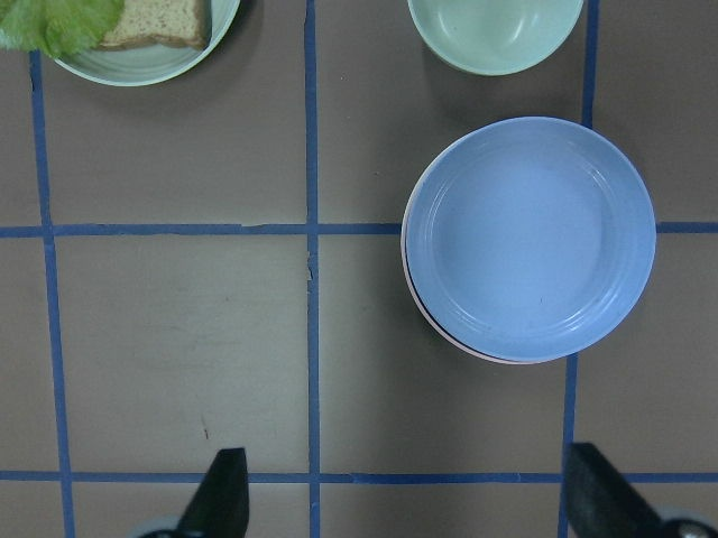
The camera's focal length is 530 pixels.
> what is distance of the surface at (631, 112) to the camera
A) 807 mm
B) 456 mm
B) 456 mm
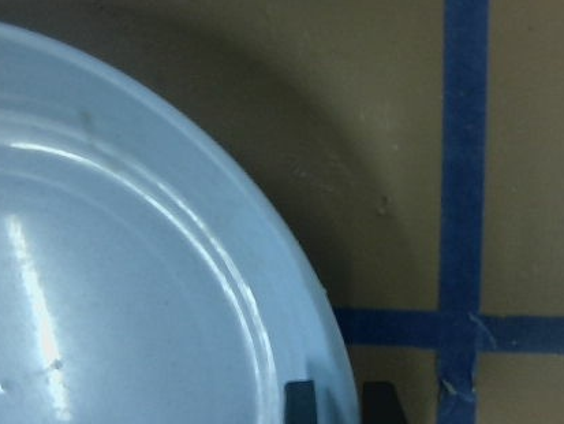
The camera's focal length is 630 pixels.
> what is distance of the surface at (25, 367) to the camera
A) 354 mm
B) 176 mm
B) 176 mm
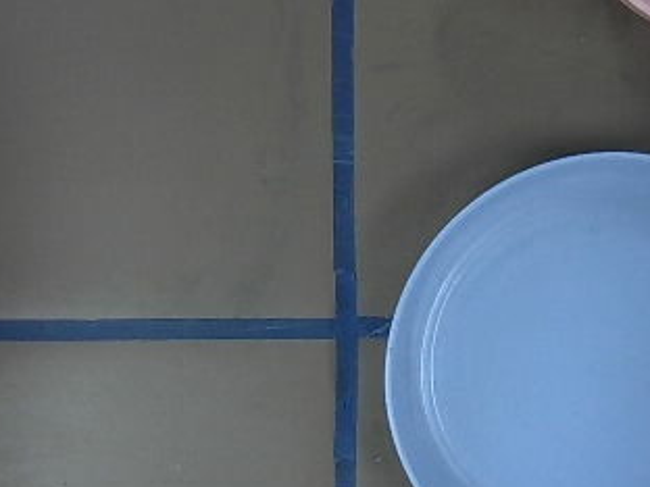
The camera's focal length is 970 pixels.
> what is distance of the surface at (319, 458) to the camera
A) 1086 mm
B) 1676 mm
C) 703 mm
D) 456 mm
D) 456 mm
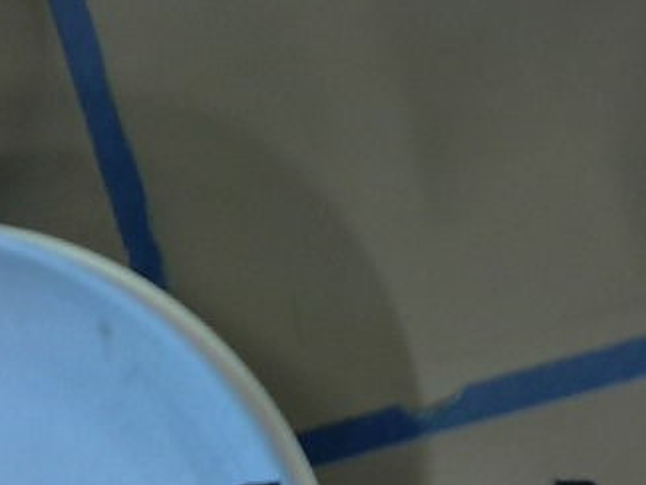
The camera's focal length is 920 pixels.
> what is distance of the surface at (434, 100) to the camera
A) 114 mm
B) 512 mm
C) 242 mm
C) 242 mm
